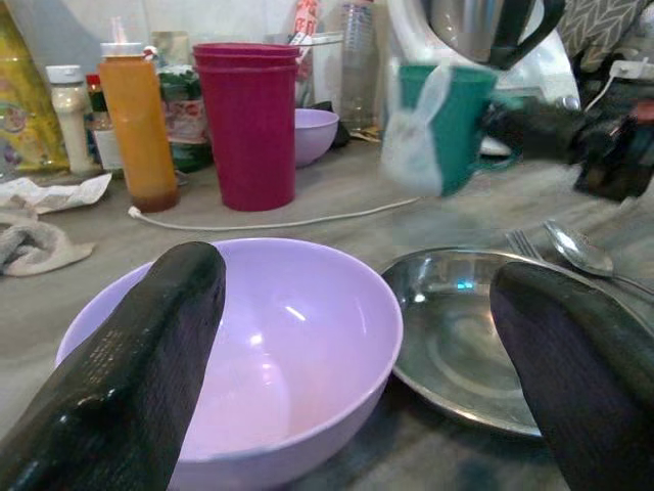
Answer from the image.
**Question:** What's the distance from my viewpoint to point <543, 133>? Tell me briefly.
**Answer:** 0.267 m.

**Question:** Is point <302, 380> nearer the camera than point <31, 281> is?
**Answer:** Yes.

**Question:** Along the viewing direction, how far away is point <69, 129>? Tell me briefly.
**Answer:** Estimated at 0.512 m.

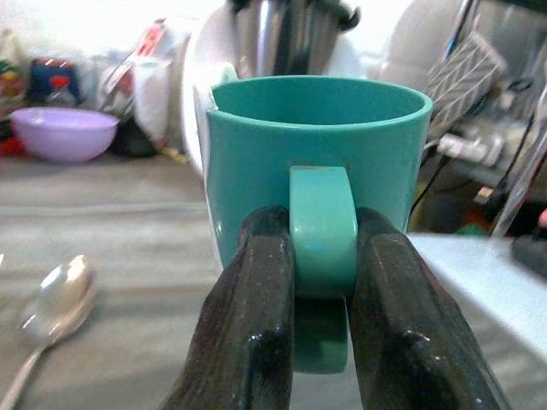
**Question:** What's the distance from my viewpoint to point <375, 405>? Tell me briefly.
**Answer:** 0.065 m.

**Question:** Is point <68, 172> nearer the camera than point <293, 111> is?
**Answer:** No.

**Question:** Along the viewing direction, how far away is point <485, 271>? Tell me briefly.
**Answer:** Estimated at 0.478 m.

